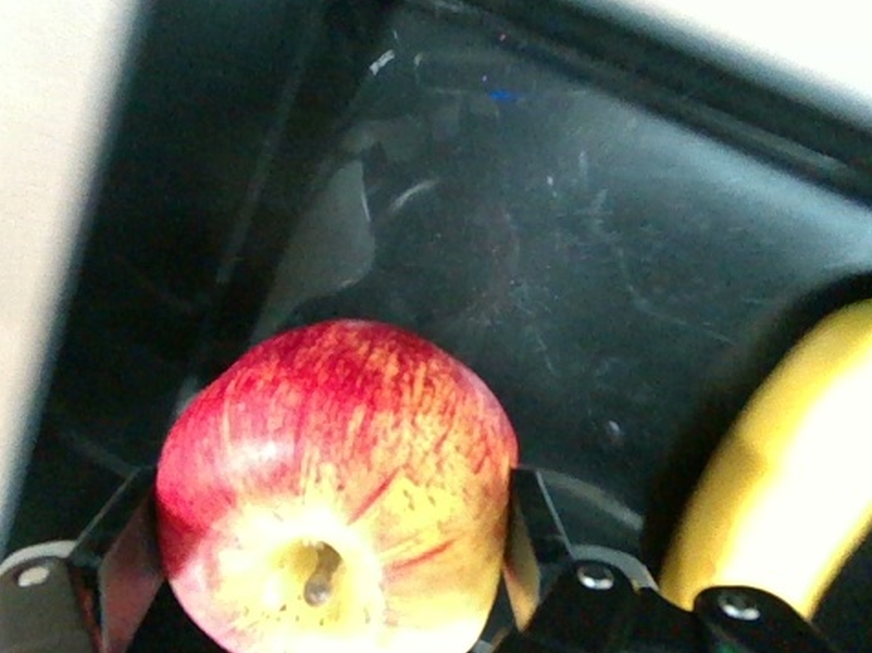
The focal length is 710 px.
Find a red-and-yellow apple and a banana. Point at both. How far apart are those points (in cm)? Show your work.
Red-and-yellow apple: at (335, 510), depth ≈ 12.0 cm
Banana: at (816, 492), depth ≈ 20.2 cm
Gap in the image plane ≈ 13.5 cm
Depth gap = 20.2 − 12.0 = 8.2 cm
Total distance = √(gap in the image plane² + depth gap²) = √(13.5² + 8.2²) = 15.8 cm
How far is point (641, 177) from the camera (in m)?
0.227
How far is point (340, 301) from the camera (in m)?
0.259
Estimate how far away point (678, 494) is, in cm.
25.2
